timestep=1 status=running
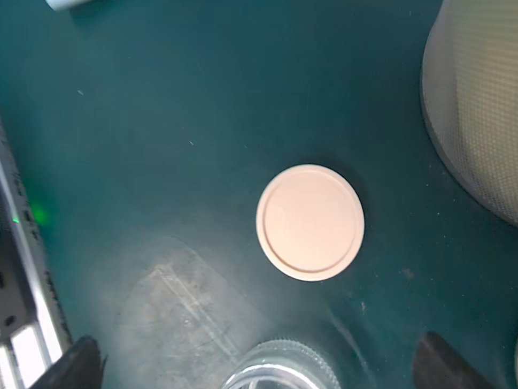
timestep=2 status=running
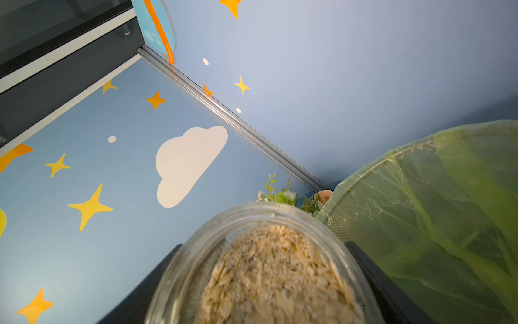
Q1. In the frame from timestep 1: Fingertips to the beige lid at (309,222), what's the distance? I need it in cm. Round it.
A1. 18

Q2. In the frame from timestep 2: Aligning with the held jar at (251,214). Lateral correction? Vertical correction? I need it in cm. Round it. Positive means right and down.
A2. +0, -3

